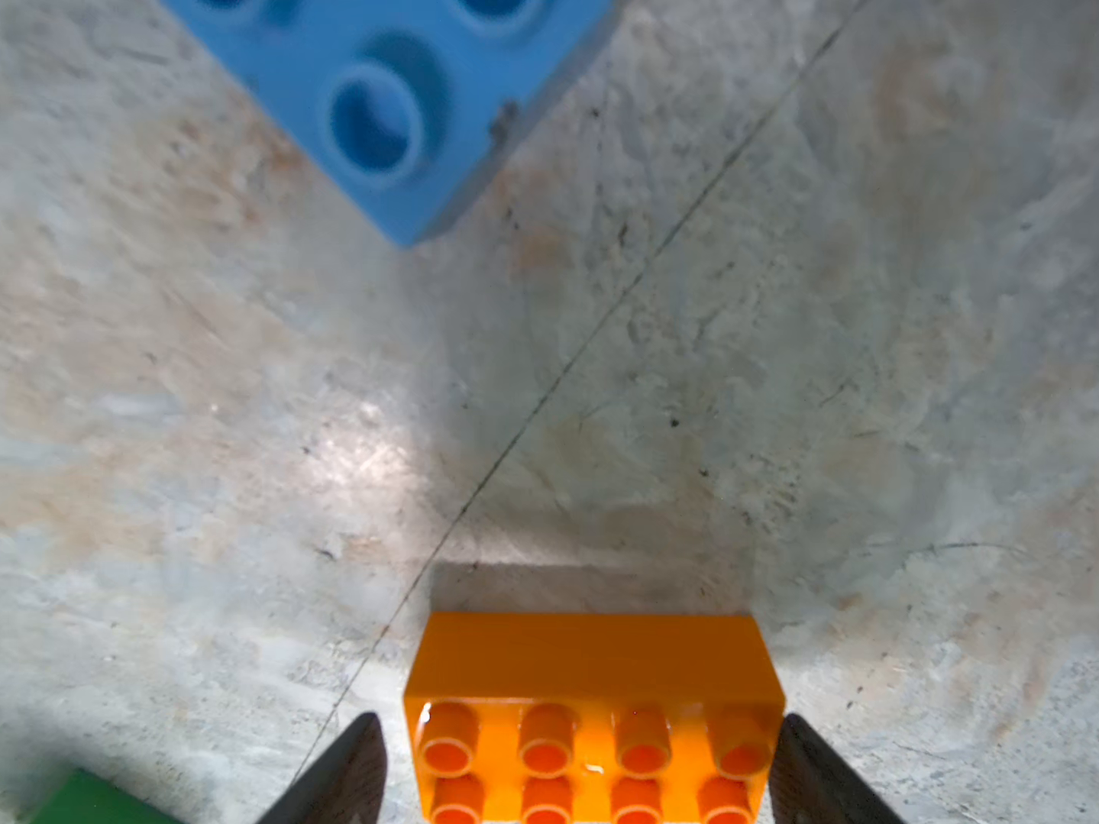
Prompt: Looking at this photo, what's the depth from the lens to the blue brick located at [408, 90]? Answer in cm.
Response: Roughly 4.7 centimetres.

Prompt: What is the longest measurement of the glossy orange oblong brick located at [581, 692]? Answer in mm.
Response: 62 millimetres or so.

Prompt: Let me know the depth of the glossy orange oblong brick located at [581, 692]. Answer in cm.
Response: Depth: 8.5 centimetres.

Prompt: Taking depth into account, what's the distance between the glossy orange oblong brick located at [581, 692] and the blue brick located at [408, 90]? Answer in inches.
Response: About 3.1 inches, straight-line.

